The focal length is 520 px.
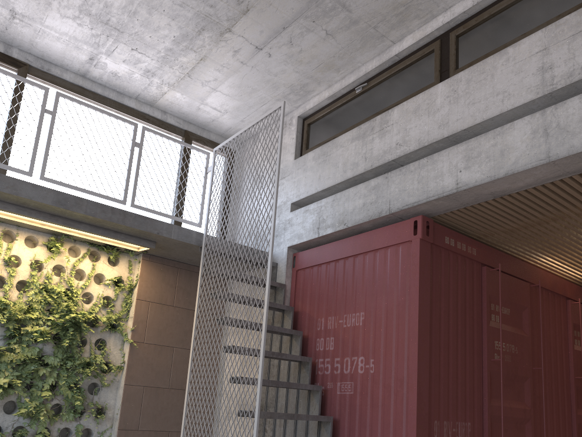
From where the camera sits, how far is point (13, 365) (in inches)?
205

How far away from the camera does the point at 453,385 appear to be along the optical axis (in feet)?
15.2

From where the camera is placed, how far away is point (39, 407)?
17.1ft

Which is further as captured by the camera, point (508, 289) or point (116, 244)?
point (116, 244)

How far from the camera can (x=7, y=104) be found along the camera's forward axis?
5996mm

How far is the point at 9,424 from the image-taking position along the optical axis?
510 centimetres

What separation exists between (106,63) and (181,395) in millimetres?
4018

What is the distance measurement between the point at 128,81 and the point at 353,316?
401 centimetres

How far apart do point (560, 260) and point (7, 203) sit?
19.5 feet

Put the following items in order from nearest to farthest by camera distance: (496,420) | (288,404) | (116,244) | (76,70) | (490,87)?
(490,87) → (496,420) → (288,404) → (116,244) → (76,70)

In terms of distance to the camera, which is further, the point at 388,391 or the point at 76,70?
the point at 76,70

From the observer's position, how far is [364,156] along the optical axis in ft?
18.2

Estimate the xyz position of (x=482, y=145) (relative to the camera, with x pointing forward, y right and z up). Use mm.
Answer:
(4378, 1580, 587)

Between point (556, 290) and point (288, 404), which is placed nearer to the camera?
point (288, 404)

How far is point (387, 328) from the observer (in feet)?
15.6

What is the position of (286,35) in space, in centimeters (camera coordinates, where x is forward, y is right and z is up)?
(567, -4, 187)

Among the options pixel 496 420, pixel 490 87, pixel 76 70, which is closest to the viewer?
pixel 490 87

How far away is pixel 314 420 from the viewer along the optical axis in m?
4.68

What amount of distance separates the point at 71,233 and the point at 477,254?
4.33 meters

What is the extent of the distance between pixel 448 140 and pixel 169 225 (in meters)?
3.00

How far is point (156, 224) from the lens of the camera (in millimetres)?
5622

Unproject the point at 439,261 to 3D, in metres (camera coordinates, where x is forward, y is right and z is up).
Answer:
(4.90, 1.42, -0.41)

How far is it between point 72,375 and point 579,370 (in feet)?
19.8
